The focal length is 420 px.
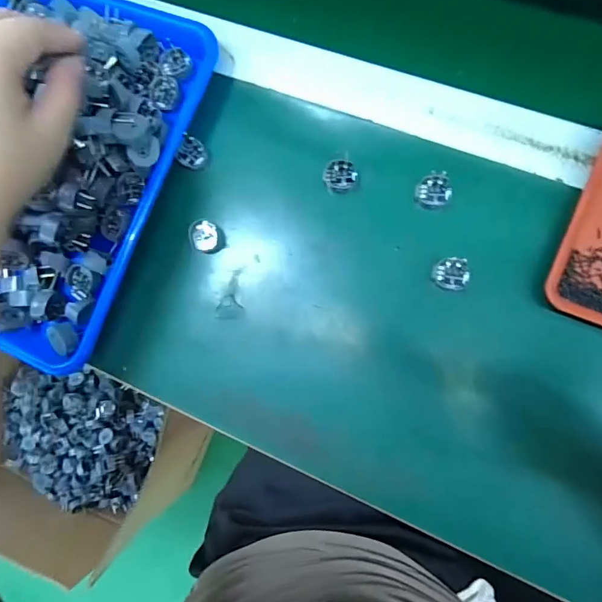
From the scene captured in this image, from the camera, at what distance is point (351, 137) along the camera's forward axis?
1.171ft

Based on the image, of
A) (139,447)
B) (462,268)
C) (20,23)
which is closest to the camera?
(20,23)

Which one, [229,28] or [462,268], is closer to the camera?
[462,268]

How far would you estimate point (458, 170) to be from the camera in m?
0.35

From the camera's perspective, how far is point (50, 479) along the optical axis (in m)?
0.85

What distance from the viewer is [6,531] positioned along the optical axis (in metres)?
1.02

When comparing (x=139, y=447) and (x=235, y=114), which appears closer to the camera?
(x=235, y=114)

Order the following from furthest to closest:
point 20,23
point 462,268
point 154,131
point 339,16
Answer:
point 339,16, point 154,131, point 462,268, point 20,23

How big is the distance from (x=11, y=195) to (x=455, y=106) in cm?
33.5

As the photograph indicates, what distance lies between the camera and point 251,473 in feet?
1.53

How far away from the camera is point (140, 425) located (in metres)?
0.82

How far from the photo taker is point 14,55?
0.776 ft

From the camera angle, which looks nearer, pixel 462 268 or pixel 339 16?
pixel 462 268

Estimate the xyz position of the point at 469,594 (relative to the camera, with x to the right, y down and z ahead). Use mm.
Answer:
(159, 277, 388)

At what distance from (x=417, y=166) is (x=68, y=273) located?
0.32 m

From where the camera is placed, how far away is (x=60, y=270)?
0.38 m

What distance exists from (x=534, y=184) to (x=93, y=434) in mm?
819

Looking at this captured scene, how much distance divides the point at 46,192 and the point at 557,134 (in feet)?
1.36

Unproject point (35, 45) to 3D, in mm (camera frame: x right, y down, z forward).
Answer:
(-156, -150, 250)

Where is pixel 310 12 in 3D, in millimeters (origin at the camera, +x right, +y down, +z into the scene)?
(11, -310, 453)

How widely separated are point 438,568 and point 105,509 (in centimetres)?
76.1

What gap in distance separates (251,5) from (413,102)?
0.733 ft

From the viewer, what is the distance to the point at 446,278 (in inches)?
13.12
